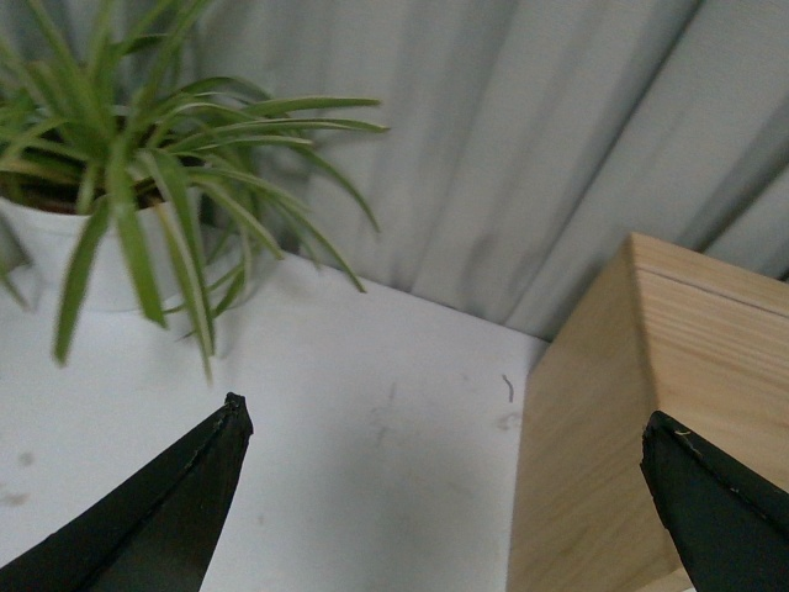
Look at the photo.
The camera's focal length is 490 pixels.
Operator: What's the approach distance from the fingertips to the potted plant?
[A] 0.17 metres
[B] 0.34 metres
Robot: B
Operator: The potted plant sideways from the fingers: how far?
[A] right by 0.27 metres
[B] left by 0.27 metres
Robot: B
